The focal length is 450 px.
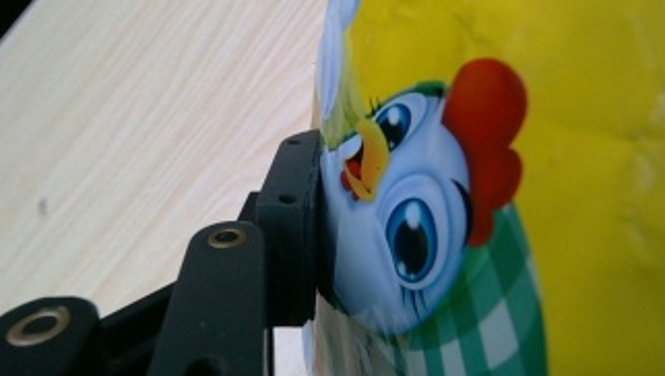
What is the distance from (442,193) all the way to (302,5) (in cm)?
23.3

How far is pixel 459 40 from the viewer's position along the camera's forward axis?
61mm

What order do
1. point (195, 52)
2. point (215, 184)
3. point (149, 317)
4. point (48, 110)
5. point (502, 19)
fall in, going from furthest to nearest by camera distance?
point (48, 110), point (195, 52), point (215, 184), point (149, 317), point (502, 19)

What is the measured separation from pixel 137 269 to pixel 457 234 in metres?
0.24

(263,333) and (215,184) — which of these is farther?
(215,184)

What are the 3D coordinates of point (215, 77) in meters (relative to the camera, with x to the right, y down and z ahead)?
(-0.072, -0.069, 0.280)

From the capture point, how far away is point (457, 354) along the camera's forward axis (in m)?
0.06

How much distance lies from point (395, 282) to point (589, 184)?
1.37 inches

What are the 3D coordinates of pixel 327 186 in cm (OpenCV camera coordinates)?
(-0.1, 0.0, 9.3)

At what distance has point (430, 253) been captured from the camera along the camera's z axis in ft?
0.22

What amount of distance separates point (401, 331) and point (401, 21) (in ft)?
0.16

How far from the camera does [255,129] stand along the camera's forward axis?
0.826 feet

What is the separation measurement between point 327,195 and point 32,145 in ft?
1.12

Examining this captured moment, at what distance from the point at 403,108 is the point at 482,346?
0.120 feet

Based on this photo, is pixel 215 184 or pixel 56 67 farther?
pixel 56 67

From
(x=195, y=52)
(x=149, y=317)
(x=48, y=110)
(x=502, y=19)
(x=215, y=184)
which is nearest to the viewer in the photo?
(x=502, y=19)

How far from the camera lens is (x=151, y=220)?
0.27 metres

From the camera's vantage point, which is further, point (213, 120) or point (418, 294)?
point (213, 120)

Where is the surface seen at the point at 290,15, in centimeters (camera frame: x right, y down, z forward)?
(-2.5, -10.4, 26.8)

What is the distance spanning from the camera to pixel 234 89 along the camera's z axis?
0.27 m

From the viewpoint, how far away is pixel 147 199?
0.27m

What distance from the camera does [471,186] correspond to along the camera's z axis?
0.06 meters

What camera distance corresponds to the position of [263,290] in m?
0.07
